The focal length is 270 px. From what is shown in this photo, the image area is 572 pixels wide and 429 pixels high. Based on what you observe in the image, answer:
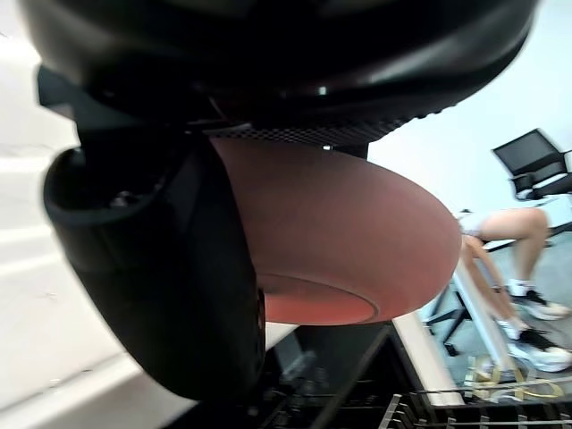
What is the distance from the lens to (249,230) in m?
0.075

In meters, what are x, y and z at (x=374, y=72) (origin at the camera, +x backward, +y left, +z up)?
(-0.050, -0.016, 0.027)

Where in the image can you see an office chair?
[534, 160]

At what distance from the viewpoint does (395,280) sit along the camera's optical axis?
3.56 inches

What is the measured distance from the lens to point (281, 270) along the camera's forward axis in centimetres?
7.9

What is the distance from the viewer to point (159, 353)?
2.36 inches

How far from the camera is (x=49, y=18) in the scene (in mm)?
42

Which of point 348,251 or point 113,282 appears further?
point 348,251

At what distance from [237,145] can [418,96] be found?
0.046 meters

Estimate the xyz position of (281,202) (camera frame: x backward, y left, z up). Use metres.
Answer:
(-0.075, 0.003, 0.004)

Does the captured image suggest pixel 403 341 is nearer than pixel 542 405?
No

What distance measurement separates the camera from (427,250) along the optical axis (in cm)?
9.2

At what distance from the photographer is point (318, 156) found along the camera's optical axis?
0.257 ft

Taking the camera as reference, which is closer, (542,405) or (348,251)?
(348,251)

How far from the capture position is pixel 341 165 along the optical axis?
0.262 ft

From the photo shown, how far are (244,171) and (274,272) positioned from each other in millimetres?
31

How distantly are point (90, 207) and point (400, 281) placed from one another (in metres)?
0.088

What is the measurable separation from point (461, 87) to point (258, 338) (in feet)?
0.269
